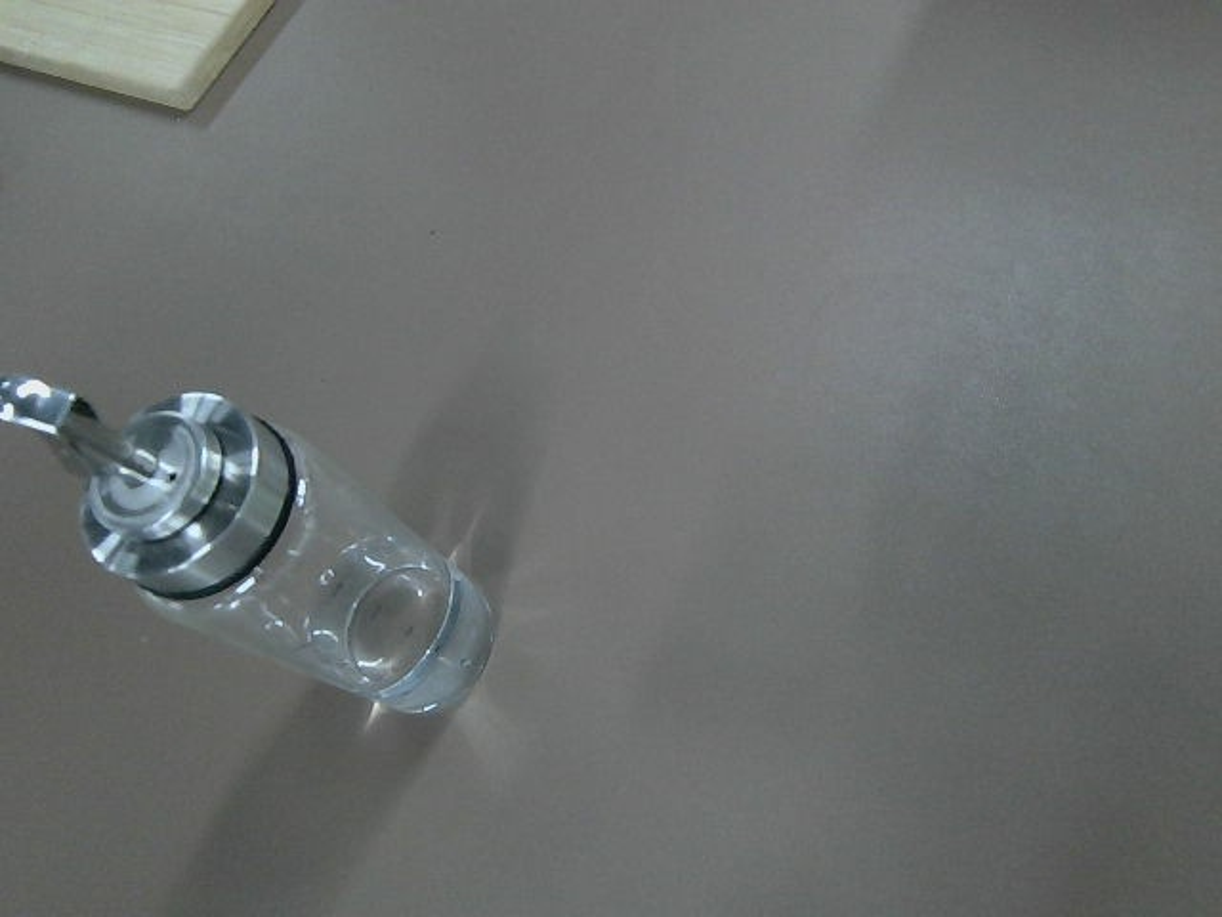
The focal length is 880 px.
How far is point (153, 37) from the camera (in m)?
0.55
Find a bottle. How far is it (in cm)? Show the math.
Location: (235, 526)
Opposite edges: (188, 626), (288, 432)
Size in the image = √((288 - 188)² + (626 - 432)²) = 218 px
Actual size ≈ 5.8 cm
Distance from the camera = focal length × actual size / size in the image = 880 × 5.8 / 218 = 23.4 cm
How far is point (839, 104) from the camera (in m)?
0.44
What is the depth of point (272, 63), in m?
0.54
